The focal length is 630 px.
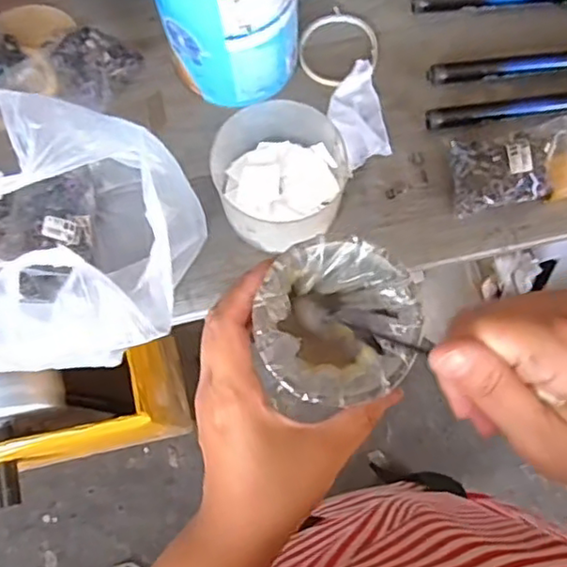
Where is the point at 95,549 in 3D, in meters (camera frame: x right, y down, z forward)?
(-0.380, 0.543, 1.264)

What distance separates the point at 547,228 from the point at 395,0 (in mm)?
281

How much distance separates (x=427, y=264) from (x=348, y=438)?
32.0cm

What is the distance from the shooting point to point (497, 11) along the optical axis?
2.125ft

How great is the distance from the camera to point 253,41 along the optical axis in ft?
1.80

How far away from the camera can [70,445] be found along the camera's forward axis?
1.03 m

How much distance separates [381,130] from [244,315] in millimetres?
375

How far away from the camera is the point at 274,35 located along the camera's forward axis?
55.6 centimetres

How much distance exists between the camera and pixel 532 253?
39.75 inches

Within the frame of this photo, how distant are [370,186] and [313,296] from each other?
0.31m

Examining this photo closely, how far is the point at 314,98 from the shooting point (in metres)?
0.63

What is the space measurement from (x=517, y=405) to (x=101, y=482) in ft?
4.00

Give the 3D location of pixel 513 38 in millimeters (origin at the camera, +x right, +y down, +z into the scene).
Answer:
(235, -247, 643)

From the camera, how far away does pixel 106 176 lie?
608mm

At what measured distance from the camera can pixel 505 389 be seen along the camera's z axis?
224mm

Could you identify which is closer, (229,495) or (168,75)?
(229,495)

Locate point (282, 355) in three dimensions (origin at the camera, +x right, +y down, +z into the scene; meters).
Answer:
(0.000, 0.036, 0.306)

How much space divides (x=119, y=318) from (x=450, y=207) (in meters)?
0.32

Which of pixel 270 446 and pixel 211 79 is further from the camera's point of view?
pixel 211 79

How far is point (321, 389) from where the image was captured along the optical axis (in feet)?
0.99
